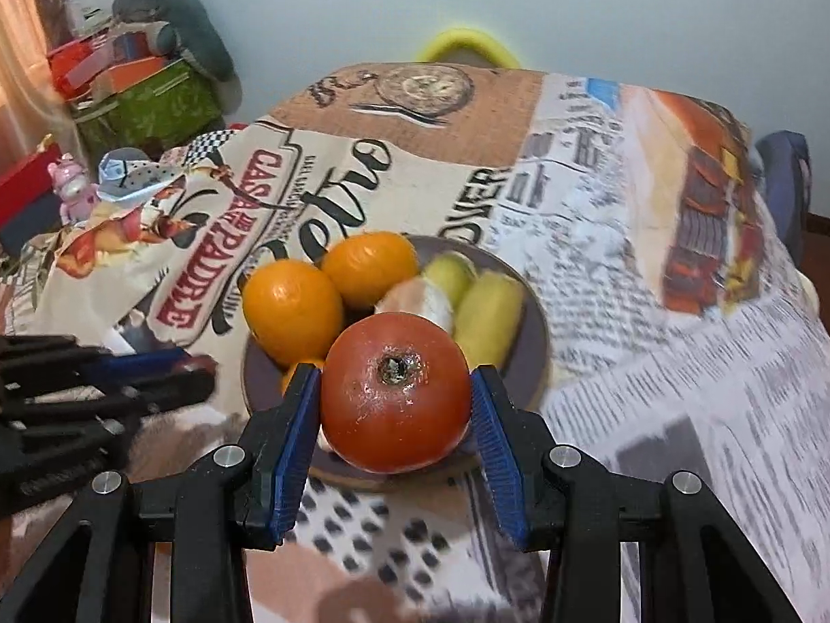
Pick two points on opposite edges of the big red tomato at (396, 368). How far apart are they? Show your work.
Real size: about 4.7 cm
Edges: (396, 311), (396, 473)
Size in pixels = 473 - 311 = 162 px
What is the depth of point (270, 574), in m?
0.17
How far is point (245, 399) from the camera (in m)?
0.24
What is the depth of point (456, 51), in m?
1.15
